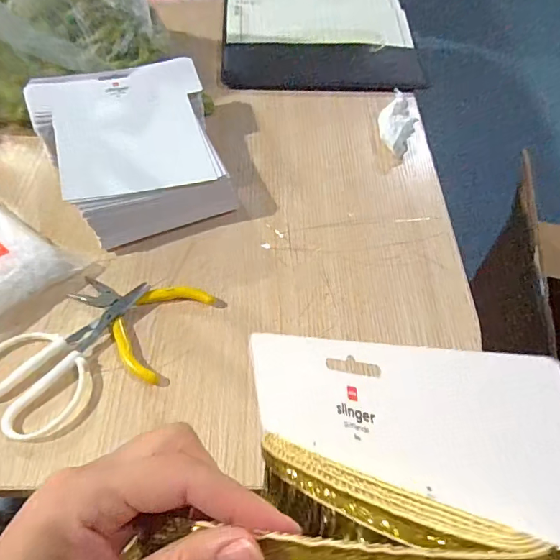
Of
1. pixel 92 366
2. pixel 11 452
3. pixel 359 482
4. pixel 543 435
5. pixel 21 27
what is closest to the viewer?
pixel 543 435

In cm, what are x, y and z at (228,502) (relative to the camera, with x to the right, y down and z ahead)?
(-1.9, 8.4, 17.2)

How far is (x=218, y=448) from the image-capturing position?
32.5cm

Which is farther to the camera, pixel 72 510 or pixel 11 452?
pixel 11 452

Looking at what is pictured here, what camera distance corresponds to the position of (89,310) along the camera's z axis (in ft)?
1.280

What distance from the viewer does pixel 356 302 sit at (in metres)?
0.407

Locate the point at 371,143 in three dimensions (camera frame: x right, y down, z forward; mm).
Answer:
(102, -152, 535)

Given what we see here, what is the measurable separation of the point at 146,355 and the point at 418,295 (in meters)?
0.237

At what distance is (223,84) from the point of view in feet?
1.948

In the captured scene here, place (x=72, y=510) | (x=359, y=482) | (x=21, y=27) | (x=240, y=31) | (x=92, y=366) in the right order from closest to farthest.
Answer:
(x=72, y=510) < (x=359, y=482) < (x=92, y=366) < (x=21, y=27) < (x=240, y=31)

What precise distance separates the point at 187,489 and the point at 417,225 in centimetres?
36.4

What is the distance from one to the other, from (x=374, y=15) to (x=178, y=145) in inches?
15.32

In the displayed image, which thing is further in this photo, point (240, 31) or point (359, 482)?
point (240, 31)

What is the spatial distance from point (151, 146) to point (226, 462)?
0.959 feet

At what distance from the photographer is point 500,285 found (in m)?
0.814

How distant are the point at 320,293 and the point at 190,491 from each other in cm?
26.0

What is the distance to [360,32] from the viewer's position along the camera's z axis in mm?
642

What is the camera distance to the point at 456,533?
0.144 meters

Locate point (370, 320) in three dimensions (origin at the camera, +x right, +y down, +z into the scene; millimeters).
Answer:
(77, 35, 396)

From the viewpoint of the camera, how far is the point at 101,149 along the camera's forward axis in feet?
1.424

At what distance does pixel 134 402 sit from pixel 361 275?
22.0cm

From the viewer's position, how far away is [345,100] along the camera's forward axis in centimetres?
58.7

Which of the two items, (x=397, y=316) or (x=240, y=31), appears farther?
(x=240, y=31)
